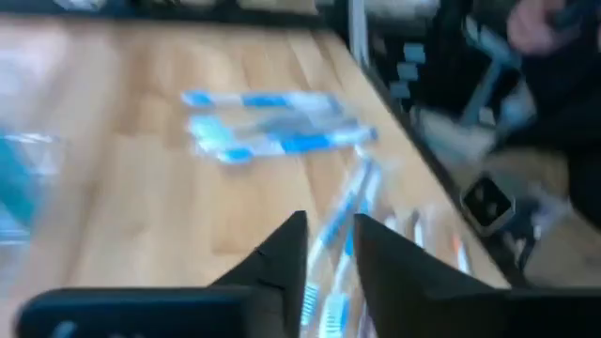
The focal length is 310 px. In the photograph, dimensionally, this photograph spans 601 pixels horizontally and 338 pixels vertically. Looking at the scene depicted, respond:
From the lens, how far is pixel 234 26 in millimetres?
549

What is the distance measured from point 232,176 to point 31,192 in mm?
161

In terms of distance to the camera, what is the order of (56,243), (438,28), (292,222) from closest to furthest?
(292,222)
(56,243)
(438,28)

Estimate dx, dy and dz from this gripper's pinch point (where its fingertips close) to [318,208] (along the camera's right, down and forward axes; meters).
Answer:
(0.005, 0.017, 0.187)

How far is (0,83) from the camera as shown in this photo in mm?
337

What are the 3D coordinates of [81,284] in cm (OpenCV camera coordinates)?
(-15.6, 8.0, 21.2)

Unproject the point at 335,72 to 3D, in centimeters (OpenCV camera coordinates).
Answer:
(5.2, -15.9, 48.6)

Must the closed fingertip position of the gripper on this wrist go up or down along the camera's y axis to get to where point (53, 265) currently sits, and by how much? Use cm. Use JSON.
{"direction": "down", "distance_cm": 4.8}

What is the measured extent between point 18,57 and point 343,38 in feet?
1.600

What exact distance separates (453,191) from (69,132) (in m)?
0.409

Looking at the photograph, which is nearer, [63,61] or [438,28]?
[63,61]

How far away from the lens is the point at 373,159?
0.351 meters

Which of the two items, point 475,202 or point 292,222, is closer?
point 292,222

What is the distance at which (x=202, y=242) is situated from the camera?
0.252 metres

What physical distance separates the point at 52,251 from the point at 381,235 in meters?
0.254

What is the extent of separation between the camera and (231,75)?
0.426 m

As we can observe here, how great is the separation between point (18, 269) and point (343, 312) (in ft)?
0.763

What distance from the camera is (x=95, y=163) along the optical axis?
0.938 ft

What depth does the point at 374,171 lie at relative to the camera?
0.338 metres

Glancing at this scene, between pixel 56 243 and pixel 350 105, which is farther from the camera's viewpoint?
pixel 350 105

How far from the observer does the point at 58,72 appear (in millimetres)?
371

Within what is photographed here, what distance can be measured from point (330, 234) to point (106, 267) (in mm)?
179

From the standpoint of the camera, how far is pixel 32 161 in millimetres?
271

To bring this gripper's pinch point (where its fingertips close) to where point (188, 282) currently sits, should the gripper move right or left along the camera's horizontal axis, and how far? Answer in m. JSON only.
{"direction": "left", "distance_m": 0.096}

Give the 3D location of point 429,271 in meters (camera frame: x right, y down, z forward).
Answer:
(0.027, 0.021, 0.064)

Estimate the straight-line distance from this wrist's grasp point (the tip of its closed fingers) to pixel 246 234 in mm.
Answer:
170

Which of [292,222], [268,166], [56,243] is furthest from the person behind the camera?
[268,166]
